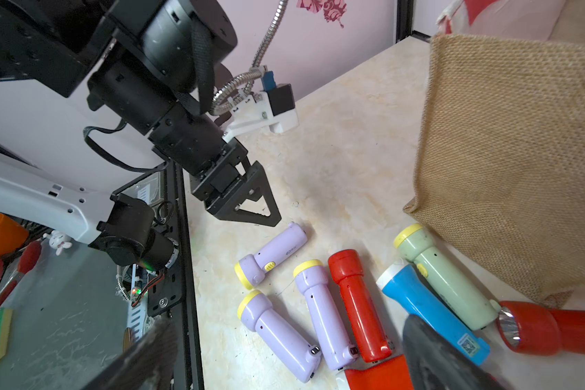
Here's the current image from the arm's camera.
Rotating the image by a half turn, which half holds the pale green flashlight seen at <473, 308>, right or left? Left.
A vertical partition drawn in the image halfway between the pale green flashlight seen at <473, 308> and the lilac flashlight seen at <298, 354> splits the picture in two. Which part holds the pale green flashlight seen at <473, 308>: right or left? Right.
